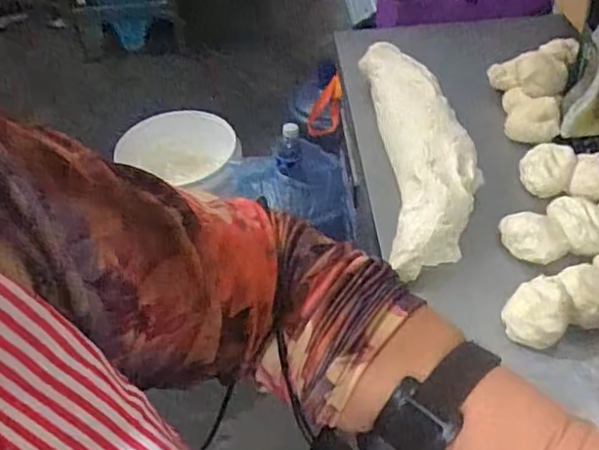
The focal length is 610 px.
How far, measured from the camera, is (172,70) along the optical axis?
2575 mm

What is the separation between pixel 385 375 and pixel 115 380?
14.2 centimetres

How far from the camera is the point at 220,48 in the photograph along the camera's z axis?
2.286 meters

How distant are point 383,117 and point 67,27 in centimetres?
206.7

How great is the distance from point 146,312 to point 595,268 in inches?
21.39

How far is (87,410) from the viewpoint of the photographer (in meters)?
0.212

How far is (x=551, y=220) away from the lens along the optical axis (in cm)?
70.2

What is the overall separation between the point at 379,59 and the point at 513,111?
0.688 feet

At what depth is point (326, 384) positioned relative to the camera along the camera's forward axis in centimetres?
31.9

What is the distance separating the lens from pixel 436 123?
765 mm

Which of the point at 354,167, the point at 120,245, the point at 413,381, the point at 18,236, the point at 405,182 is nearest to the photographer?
the point at 18,236

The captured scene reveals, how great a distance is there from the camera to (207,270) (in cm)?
29.4

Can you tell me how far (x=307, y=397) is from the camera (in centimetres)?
32.7

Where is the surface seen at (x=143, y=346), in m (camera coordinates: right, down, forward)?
(-0.069, 0.053, 0.272)

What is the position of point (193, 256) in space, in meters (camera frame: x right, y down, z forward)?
(-0.049, 0.015, 0.286)

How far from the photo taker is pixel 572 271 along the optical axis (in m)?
0.662

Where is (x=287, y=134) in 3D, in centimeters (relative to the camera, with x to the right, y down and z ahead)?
(-2.5, -19.7, 133.5)

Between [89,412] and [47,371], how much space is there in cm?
2.2

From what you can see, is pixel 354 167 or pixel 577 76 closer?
pixel 577 76

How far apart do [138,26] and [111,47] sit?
202 millimetres

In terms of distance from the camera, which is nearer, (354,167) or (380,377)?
(380,377)

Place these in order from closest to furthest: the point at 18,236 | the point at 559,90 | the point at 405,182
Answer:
the point at 18,236 < the point at 405,182 < the point at 559,90

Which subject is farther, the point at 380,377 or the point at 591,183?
the point at 591,183
